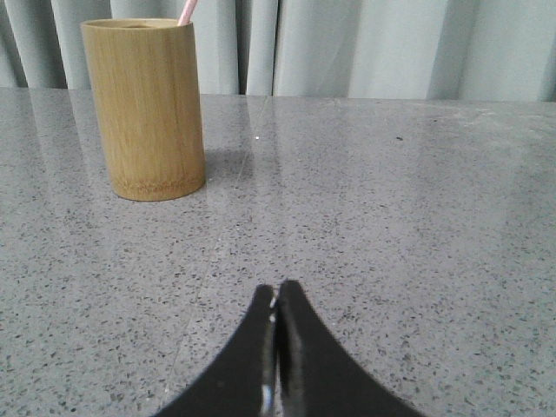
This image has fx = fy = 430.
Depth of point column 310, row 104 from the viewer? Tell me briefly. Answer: Around 0.616 m.
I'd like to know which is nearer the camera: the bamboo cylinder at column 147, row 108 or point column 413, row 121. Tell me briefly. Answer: The bamboo cylinder at column 147, row 108.
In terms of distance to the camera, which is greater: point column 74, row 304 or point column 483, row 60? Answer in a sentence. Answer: Point column 483, row 60 sits farther back.
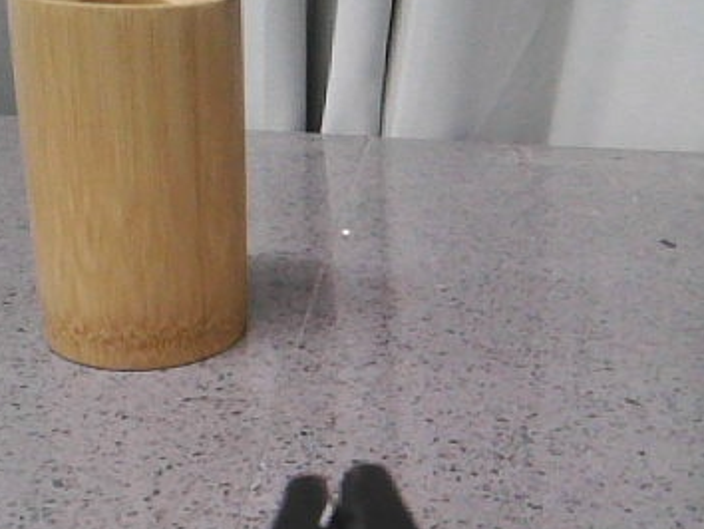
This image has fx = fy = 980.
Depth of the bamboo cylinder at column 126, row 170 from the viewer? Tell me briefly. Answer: Around 0.320 m.
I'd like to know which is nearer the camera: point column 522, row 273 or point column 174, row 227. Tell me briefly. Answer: Point column 174, row 227.
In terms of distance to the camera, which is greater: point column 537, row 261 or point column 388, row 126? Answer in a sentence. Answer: Point column 388, row 126 sits farther back.
